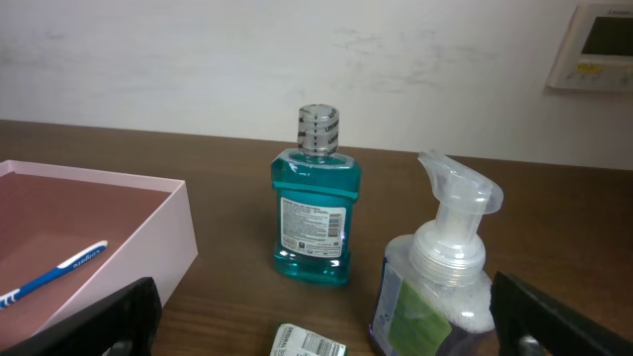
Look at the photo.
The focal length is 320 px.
Please say distance from gripper finger tip until the blue-and-white toothbrush seen at (x=86, y=255). No need to be exact. Spell it out. Answer: thirty-four centimetres
